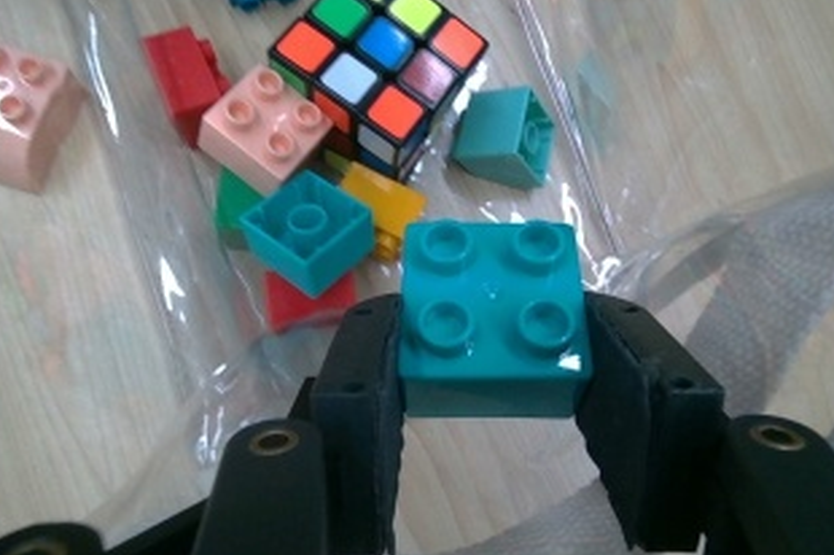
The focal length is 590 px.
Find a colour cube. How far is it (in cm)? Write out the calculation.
Pixel: (377, 49)
Edge pixels: (297, 20), (441, 109)
Apparent span = √((441 − 297)² + (109 − 20)²) = 169 px
Actual span ≈ 5.6 cm
Depth = focal length × actual span ÷ apparent span = 590 × 5.6 ÷ 169 = 19.6 cm
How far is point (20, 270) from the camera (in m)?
0.22
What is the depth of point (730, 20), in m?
0.31
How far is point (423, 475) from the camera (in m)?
0.24
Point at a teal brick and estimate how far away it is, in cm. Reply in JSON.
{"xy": [493, 321], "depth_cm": 8.6}
